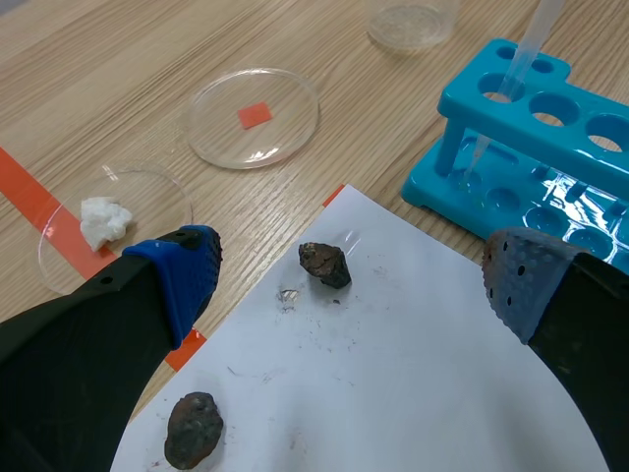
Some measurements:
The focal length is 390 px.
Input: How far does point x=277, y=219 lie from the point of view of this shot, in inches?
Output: about 8.7 inches
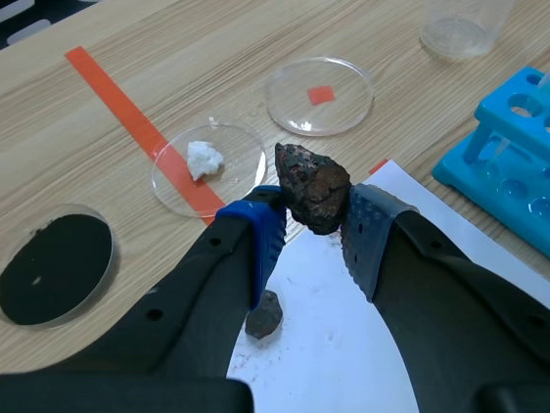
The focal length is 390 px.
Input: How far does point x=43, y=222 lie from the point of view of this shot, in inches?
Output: about 11.4 inches
